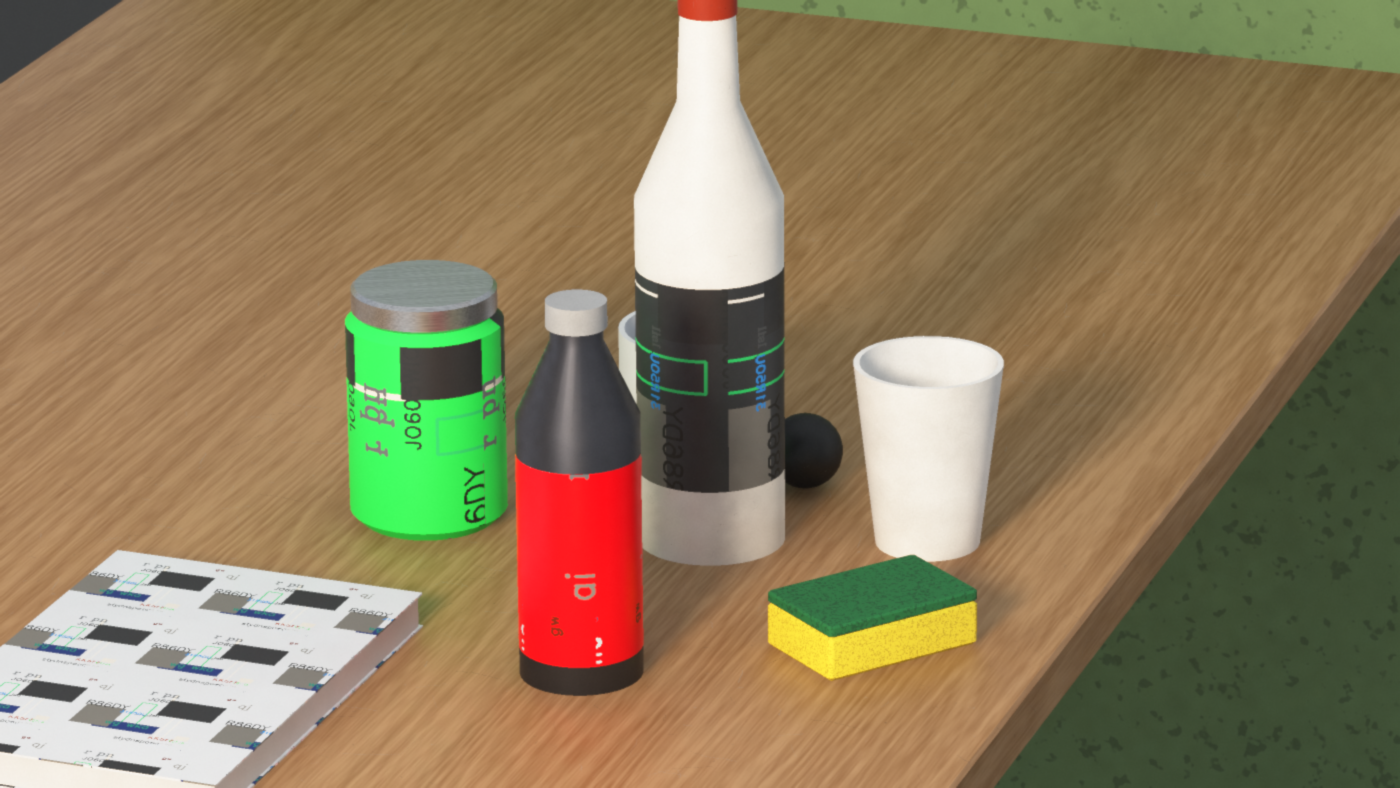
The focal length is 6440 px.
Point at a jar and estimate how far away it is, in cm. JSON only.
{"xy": [426, 400], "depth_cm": 329.4}
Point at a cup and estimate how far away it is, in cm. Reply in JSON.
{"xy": [928, 441], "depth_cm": 326.4}
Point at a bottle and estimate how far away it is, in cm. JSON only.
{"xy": [579, 510], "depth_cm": 310.4}
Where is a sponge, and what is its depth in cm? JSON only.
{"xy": [872, 617], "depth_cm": 315.3}
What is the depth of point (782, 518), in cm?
331.4
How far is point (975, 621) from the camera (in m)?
3.189
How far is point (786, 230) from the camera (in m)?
3.774
